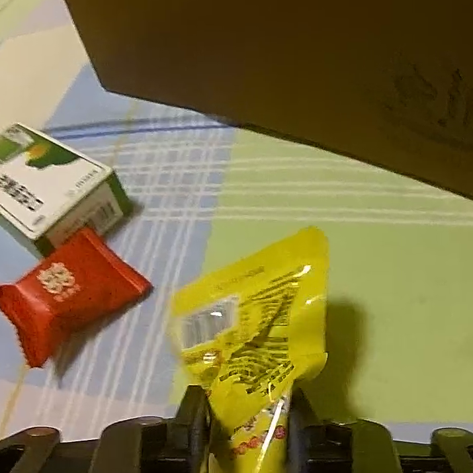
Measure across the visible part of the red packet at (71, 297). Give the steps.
Actual span ≈ 3.8 cm
Endpoints: (45, 258), (91, 326)
Apparent span = sqrt((91 - 45)^2 + (326 - 258)^2) = 82 px
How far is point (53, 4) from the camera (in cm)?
46.4
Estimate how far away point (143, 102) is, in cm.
31.8
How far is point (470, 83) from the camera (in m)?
0.18
